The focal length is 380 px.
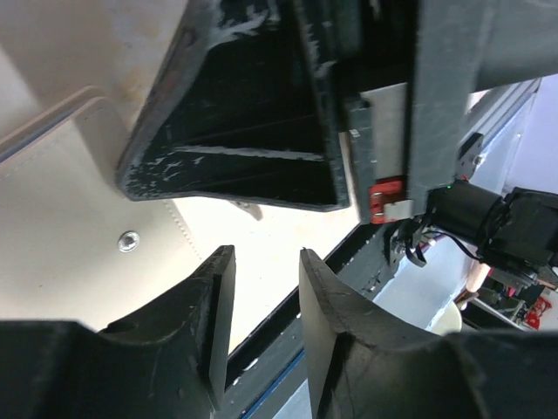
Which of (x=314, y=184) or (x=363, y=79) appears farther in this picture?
(x=314, y=184)

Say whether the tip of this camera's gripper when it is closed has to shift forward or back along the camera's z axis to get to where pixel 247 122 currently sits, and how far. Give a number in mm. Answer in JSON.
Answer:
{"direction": "back", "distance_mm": 42}

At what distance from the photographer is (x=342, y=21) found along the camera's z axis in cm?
6.7

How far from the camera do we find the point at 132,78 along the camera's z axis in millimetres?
139

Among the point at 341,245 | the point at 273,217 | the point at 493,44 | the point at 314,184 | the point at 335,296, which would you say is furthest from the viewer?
the point at 341,245

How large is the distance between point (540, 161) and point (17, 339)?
2.632 ft

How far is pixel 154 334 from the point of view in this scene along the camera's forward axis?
0.065m

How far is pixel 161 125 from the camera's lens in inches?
4.10

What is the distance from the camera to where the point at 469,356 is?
3.2 centimetres

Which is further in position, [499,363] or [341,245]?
[341,245]

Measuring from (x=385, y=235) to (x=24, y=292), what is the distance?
340mm

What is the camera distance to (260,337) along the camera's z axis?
0.315 meters

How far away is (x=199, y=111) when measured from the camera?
10.3 cm

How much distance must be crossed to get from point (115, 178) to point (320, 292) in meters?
0.086

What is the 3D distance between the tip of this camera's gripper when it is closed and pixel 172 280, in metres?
0.058

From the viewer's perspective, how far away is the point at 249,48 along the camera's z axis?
87 millimetres

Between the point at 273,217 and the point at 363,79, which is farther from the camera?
the point at 273,217

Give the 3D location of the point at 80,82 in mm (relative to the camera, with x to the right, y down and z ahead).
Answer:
(-68, -44, 126)

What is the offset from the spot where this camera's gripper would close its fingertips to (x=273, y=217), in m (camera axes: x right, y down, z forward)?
(0.002, -0.014, 0.096)

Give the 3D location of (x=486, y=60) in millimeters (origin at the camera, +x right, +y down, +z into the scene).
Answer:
(40, -29, 74)

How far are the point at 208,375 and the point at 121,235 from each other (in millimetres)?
81

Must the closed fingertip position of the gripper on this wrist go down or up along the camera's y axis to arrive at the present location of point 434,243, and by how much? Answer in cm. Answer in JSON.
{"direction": "down", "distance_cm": 2.8}

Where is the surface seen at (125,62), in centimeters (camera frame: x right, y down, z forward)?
(-5.6, -5.3, 13.4)

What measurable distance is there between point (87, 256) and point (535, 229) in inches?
14.90

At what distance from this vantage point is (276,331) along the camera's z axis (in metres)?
0.327

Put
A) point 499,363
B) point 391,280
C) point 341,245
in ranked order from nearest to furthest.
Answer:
1. point 499,363
2. point 341,245
3. point 391,280
